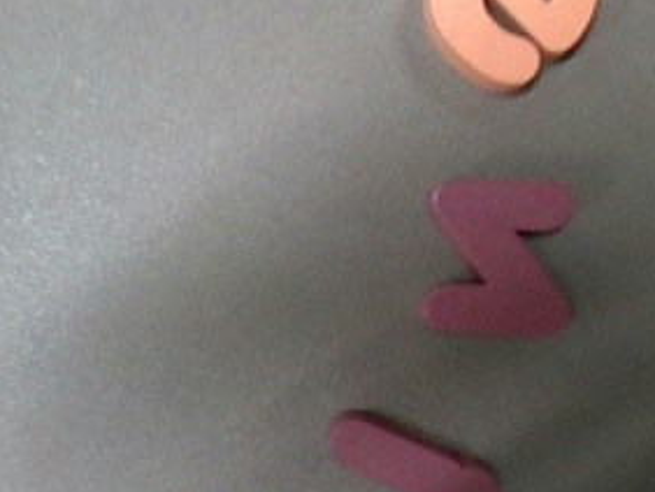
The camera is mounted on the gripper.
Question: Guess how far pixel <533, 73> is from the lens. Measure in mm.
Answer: 145 mm

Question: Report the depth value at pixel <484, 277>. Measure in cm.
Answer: 14.5 cm

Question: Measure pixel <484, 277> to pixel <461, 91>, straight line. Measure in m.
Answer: 0.031 m

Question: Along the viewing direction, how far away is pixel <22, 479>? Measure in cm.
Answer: 14.7 cm

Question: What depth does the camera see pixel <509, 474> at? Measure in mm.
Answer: 152 mm

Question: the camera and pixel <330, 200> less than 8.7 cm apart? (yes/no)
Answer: No

